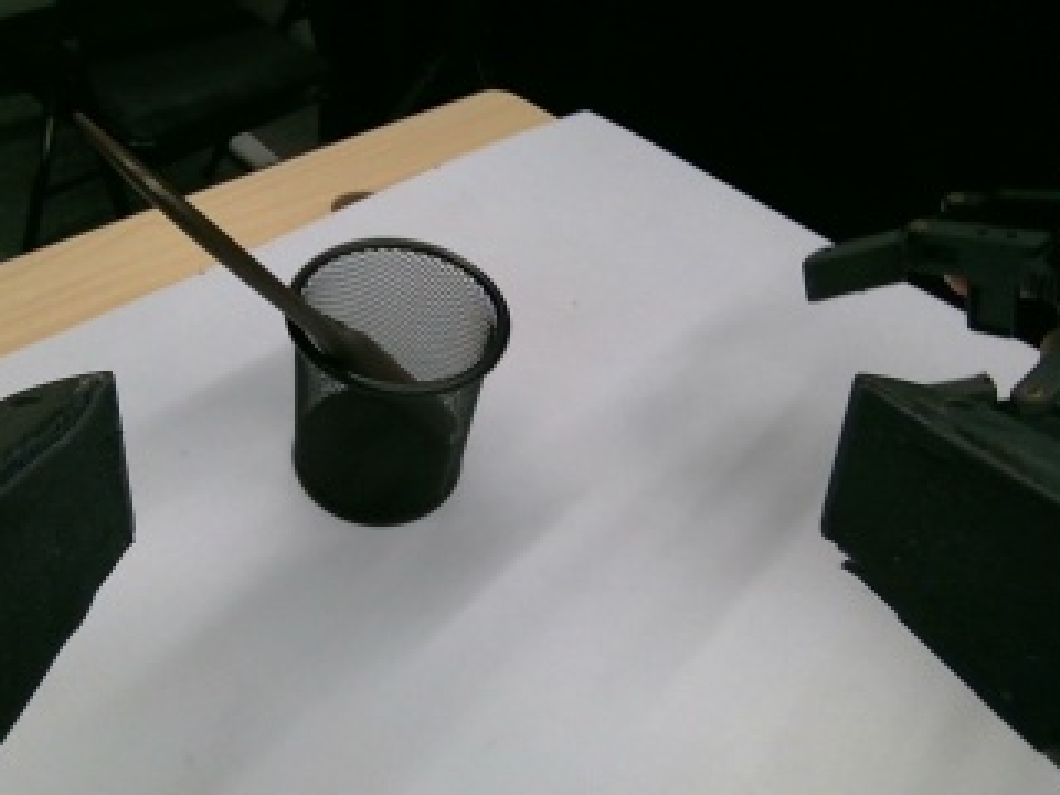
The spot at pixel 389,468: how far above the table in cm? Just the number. 4.3
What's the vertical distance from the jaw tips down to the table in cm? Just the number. 20.7
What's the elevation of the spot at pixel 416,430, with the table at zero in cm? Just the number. 7.1
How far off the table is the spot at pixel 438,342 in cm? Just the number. 6.0
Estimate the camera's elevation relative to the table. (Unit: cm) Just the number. 29.0
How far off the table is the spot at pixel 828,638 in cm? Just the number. 0.0
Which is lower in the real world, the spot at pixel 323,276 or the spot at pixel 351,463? spot at pixel 351,463
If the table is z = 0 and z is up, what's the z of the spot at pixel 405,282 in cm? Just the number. 8.3
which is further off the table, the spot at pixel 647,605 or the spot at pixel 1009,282 spot at pixel 1009,282
